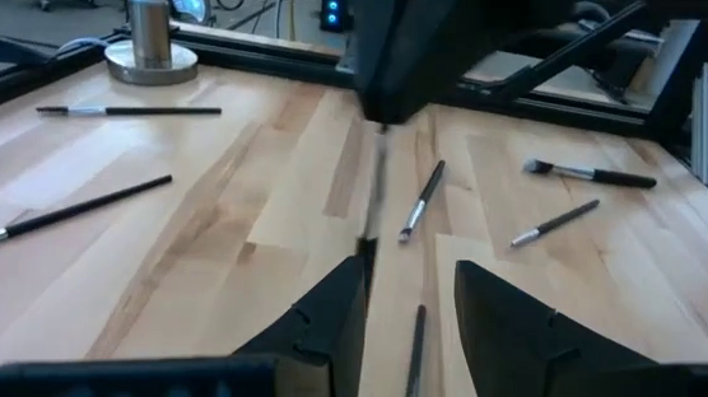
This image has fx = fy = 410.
(1) Give the depth of the spot at pixel (145, 322) relative to the camera. Measure in inches.
Solution: 8.7
(2) Give the depth of the spot at pixel (700, 327) relative to the camera. Measure in inches.
Solution: 10.2
(3) Give the depth of the spot at pixel (71, 337) relative to the camera. Measure in inches.
Solution: 8.2
(4) Give the depth of the spot at pixel (591, 276) relative to the camera. Measure in inches.
Solution: 11.5
(5) Give the depth of the spot at pixel (667, 65) relative to the camera. Measure in inches.
Solution: 20.0
(6) Give the depth of the spot at pixel (684, 99) relative to the camera. Measure in inches.
Solution: 19.6
